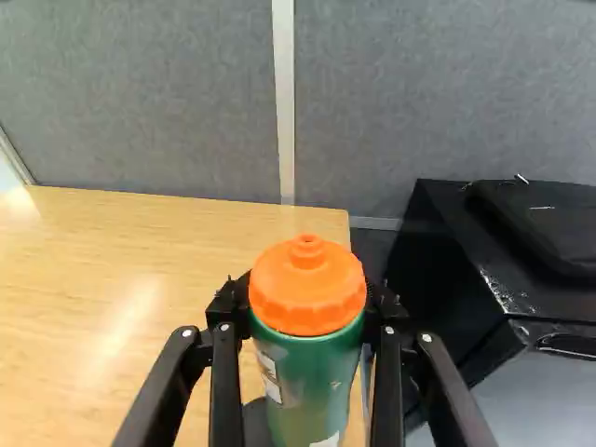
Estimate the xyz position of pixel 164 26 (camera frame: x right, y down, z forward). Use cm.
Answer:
(-29.0, -42.0, 43.5)

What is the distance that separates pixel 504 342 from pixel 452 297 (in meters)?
0.117

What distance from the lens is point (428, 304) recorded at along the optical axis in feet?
1.496

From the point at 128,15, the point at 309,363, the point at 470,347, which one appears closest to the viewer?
the point at 309,363

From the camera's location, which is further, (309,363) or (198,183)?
(198,183)

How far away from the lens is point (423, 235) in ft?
1.668

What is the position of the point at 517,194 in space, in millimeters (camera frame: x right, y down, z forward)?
(409, -76, 425)

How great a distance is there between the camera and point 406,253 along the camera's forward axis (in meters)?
0.606

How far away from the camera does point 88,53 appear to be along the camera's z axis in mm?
467

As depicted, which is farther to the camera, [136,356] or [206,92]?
[206,92]

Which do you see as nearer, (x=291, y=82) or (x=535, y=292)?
(x=535, y=292)

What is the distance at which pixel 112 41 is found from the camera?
0.452 meters

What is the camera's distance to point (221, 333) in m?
0.116

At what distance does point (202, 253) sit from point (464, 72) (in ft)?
2.171

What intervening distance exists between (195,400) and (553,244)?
535 mm

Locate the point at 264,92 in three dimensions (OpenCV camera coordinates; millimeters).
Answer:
(-95, -318, 499)

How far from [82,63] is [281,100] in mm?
464

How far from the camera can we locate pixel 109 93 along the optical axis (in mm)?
517

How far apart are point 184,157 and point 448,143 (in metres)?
0.679

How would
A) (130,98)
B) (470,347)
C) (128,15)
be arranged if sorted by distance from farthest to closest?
(130,98)
(128,15)
(470,347)

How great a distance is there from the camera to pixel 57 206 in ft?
1.921

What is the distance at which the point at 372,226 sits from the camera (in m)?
0.693

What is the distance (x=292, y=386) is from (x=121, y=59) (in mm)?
710
